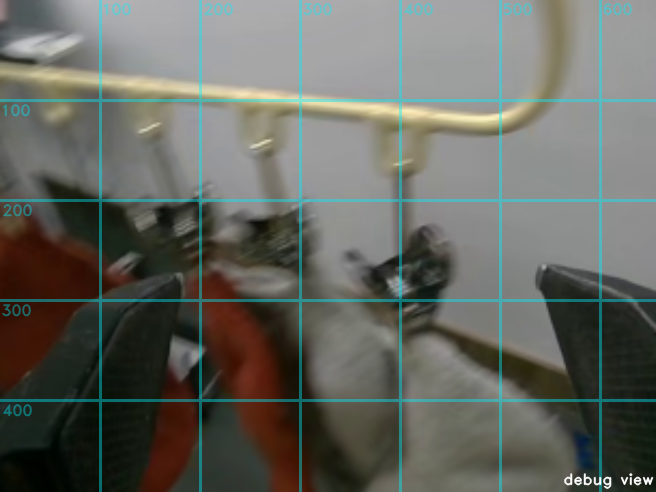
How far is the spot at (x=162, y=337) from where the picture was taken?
95 millimeters
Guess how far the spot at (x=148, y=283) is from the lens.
97 millimeters
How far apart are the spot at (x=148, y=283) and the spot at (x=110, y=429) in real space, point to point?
32 millimeters
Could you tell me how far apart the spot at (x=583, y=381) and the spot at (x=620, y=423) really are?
12 millimeters
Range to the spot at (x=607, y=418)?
83 millimeters
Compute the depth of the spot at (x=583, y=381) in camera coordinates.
91 millimeters
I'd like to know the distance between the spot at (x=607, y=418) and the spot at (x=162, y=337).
77 millimeters
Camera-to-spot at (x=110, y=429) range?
71 millimeters
